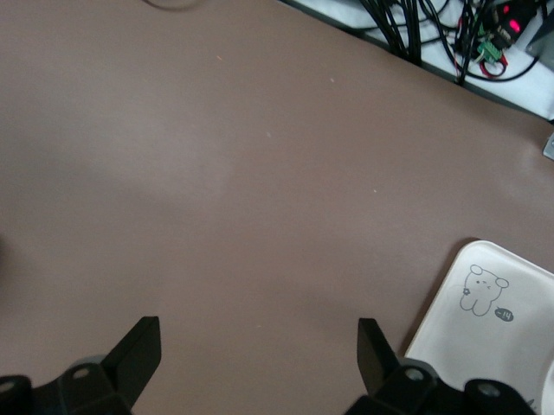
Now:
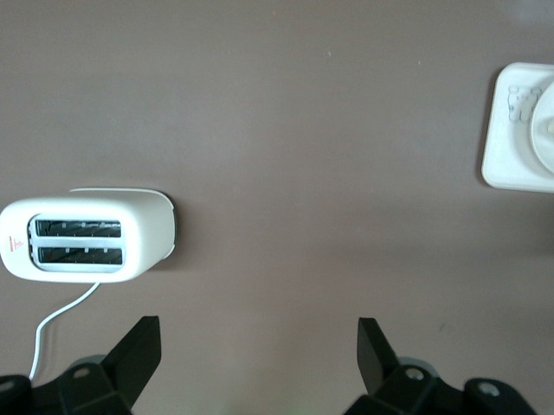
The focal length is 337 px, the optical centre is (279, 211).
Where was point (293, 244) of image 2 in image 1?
hidden
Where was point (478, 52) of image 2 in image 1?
[449, 206]
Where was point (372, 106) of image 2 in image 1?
[295, 220]
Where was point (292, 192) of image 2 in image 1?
[147, 288]
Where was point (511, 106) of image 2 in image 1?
[467, 290]
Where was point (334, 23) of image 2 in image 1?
[285, 98]
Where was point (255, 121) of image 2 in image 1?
[136, 177]
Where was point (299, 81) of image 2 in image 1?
[213, 150]
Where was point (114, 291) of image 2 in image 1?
out of view
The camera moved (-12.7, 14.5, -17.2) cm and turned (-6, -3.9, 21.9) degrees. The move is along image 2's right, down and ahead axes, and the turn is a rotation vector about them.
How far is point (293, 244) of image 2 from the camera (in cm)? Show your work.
Match in image 1: hidden, so can't triangulate
Estimated depth ≈ 65.0 cm
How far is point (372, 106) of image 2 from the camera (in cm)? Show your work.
Match in image 1: (295, 220)
Lens distortion: small
With the camera's turn undone = (295, 220) rotated by (6, 3.9, -21.9) degrees = (313, 174)
Shift in y = 174 - 106 = 68 px
Pixels from centre = 174 - 211 = -37 px
Depth = (focal length * move down - pixels from centre * move ahead) / shift = (337 * 14.5 - (-37) * (-17.2)) / 68 = (4886.5 - 636.4) / 68 = 4250.1 / 68 = 62.5 cm
